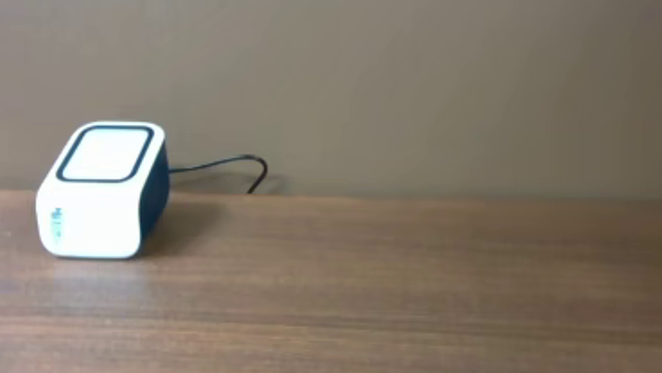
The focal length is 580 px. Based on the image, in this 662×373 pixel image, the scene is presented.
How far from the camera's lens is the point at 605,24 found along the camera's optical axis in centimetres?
55.8

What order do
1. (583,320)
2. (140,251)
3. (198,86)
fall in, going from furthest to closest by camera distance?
(198,86) > (140,251) > (583,320)

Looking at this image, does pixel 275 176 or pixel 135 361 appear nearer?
pixel 135 361

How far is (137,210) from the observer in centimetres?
49.6

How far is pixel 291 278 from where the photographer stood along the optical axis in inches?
18.89

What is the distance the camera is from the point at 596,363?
0.376 metres

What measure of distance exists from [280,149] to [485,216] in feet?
0.743

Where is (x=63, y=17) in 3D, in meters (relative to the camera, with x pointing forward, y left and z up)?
(0.598, 0.263, 0.167)

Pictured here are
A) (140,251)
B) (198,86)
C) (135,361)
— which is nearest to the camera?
(135,361)

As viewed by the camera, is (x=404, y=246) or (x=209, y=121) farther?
(x=209, y=121)

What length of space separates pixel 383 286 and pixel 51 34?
0.420m

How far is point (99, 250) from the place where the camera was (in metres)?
0.508

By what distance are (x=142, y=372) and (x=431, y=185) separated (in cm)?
36.6

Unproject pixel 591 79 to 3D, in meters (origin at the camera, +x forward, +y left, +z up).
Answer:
(0.579, -0.264, 0.108)

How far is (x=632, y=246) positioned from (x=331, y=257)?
0.920 feet

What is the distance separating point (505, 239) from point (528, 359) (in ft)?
0.575

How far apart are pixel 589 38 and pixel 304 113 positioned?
295mm

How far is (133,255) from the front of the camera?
518 millimetres

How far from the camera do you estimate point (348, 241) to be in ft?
1.768

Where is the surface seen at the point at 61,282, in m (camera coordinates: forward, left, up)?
(0.479, 0.217, -0.078)

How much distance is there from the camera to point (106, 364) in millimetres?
384

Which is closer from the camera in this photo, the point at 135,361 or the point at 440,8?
the point at 135,361

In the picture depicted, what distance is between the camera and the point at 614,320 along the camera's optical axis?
1.380 ft
